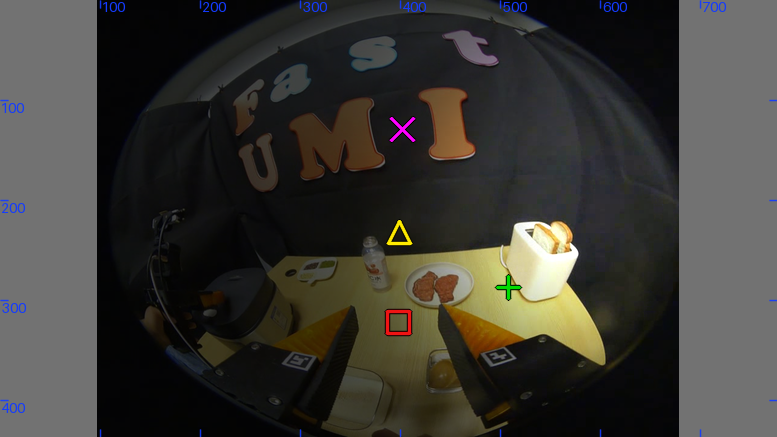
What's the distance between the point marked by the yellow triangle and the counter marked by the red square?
0.416 m

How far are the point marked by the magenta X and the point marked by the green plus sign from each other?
0.656 m

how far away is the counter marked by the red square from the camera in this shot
0.420 m

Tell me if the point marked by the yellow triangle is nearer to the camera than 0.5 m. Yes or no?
no

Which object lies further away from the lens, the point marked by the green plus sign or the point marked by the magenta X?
the point marked by the magenta X

